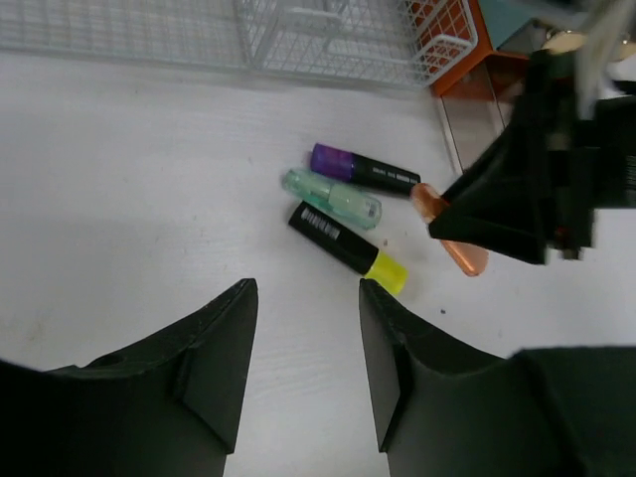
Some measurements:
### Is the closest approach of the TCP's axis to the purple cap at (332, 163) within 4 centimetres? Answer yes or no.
No

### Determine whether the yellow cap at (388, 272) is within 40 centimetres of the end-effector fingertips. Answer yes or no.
Yes

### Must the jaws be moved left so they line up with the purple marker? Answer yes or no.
No

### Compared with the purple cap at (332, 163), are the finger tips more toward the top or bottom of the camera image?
Bottom

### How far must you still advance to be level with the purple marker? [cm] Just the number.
16.8

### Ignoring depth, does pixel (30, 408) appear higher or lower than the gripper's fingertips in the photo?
Lower

